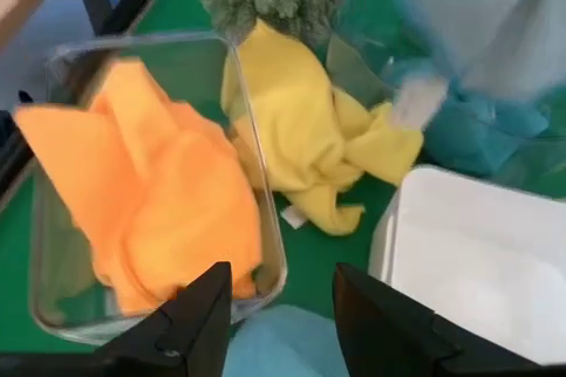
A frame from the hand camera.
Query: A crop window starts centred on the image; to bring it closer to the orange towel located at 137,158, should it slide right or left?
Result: left
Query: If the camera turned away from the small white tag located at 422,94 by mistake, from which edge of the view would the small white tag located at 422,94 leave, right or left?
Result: right
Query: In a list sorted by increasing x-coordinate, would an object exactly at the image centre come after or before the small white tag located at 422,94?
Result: before
